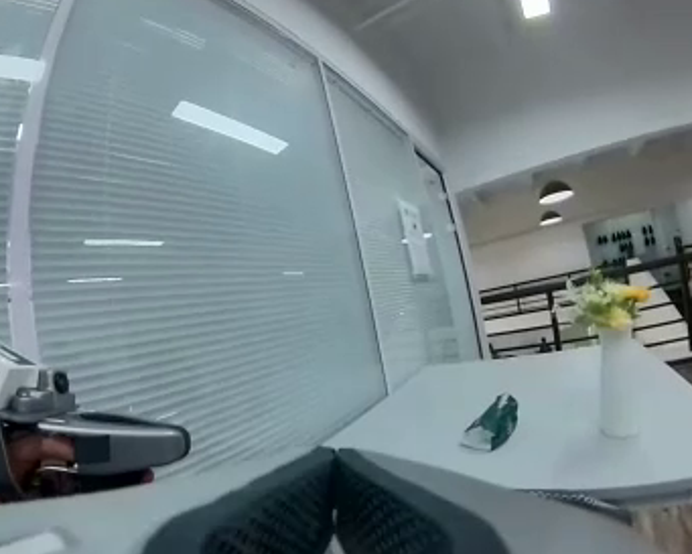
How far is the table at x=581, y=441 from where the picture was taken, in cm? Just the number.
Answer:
51.8
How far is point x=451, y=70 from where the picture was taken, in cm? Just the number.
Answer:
318.4
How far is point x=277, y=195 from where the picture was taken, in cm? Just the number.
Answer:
99.7
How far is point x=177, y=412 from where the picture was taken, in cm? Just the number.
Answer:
57.3
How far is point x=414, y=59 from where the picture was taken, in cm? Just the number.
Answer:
296.5
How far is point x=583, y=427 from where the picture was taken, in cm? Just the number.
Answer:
57.2
